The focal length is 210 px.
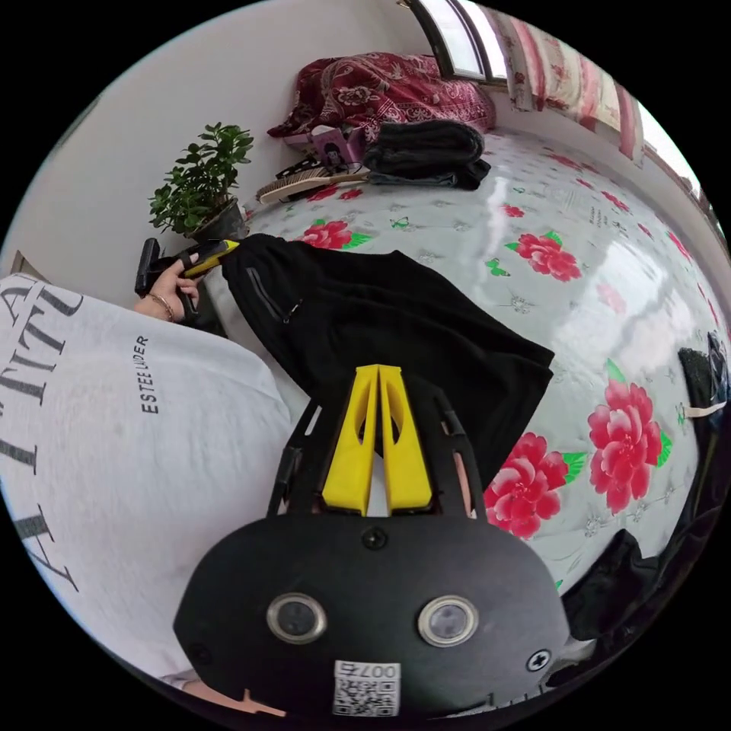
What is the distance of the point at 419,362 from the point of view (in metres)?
0.304

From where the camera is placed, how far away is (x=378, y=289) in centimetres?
36.1

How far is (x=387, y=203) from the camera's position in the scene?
1.723 feet

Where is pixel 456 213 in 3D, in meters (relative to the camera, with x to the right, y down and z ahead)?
(0.234, -0.416, 0.437)

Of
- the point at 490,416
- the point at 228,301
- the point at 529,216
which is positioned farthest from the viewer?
the point at 228,301

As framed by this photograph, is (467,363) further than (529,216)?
No

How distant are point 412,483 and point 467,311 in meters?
0.314

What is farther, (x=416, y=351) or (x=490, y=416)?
(x=416, y=351)

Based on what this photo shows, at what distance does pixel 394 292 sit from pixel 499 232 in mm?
330

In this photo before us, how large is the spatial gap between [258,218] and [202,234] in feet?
1.168

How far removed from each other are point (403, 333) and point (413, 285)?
0.328ft

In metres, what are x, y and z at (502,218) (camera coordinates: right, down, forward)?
(0.349, -0.394, 0.394)

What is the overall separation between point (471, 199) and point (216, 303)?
2.854ft

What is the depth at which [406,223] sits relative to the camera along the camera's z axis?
0.464 meters

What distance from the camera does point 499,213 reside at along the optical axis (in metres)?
0.404

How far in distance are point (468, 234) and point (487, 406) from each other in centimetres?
39.9

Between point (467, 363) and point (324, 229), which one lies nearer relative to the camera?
point (467, 363)

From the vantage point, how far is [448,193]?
0.484m

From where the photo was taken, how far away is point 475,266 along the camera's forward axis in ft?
1.189

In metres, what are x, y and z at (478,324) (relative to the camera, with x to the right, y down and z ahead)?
(0.169, -0.074, 0.292)

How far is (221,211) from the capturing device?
527 millimetres

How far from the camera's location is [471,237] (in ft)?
1.290

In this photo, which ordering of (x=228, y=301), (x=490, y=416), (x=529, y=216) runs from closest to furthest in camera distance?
(x=490, y=416) < (x=529, y=216) < (x=228, y=301)
